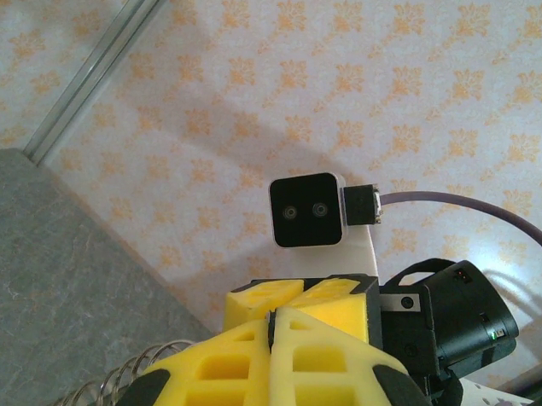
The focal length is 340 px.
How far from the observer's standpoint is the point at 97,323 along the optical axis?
506 mm

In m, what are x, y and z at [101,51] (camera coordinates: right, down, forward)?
(-0.301, -0.270, 0.590)

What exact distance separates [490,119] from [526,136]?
0.211ft

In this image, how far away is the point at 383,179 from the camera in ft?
1.982

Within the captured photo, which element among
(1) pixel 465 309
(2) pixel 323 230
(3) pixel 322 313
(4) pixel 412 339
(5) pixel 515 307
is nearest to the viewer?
(3) pixel 322 313

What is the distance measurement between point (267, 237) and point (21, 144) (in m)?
0.509

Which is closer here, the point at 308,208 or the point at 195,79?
the point at 308,208

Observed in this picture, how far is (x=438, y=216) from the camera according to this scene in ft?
1.988

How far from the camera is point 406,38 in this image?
542mm

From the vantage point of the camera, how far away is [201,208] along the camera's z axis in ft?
2.190

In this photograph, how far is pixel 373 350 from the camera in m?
0.068

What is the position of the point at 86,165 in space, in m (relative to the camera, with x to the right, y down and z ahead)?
(-0.377, -0.078, 0.679)

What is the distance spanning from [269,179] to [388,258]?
0.272 meters

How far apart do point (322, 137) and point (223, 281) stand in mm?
354

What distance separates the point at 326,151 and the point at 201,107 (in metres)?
0.244

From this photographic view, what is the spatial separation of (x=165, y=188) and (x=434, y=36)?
0.546 meters

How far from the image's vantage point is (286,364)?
0.064 meters

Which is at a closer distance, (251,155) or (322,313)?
(322,313)

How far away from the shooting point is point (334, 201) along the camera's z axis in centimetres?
18.6

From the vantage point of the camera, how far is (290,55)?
1.884 ft

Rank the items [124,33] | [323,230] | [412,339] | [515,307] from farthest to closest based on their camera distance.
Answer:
[515,307] → [124,33] → [323,230] → [412,339]

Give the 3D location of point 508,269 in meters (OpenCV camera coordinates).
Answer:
(0.434, 0.123, 0.612)

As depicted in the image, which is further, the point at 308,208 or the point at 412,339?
the point at 308,208
